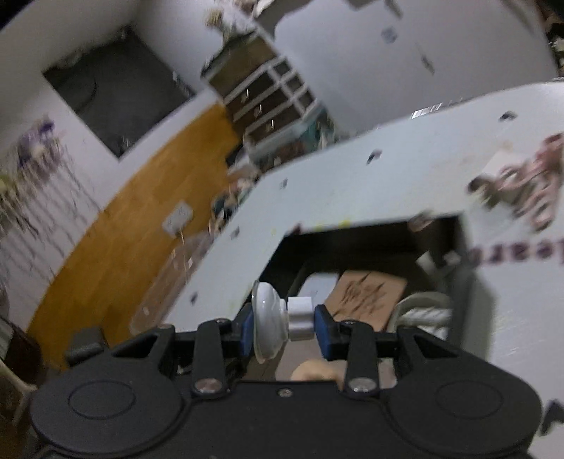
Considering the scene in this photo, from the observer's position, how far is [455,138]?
1.019 ft

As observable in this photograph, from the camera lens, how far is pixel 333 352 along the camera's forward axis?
0.296ft

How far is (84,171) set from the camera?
0.88 meters

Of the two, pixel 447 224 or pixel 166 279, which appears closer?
pixel 447 224

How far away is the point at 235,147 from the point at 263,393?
4.949 feet

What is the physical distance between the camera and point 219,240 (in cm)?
66.1

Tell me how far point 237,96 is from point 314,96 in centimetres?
35.8

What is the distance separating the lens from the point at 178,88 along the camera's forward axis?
1.27 metres

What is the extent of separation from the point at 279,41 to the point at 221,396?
1292mm

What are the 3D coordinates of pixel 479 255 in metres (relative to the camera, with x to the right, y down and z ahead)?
(0.174, 0.010, 0.190)

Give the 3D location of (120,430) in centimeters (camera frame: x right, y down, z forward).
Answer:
(-3.3, 3.7, 3.4)

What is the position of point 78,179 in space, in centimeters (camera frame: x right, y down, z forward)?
(-92.9, -28.9, 86.6)

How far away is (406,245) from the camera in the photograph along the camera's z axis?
21.2cm

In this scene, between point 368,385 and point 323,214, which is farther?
point 323,214

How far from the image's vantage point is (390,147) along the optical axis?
1.353ft

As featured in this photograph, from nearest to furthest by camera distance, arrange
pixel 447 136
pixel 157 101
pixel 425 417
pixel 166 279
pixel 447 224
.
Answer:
1. pixel 425 417
2. pixel 447 224
3. pixel 447 136
4. pixel 166 279
5. pixel 157 101

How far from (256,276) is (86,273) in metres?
0.93

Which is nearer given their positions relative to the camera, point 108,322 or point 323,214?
point 323,214

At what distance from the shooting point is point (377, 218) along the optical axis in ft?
1.05

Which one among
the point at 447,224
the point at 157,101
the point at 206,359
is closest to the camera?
the point at 206,359

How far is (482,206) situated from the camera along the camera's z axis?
218 mm

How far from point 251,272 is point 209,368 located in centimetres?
37.9

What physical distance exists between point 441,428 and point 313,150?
110.2 centimetres
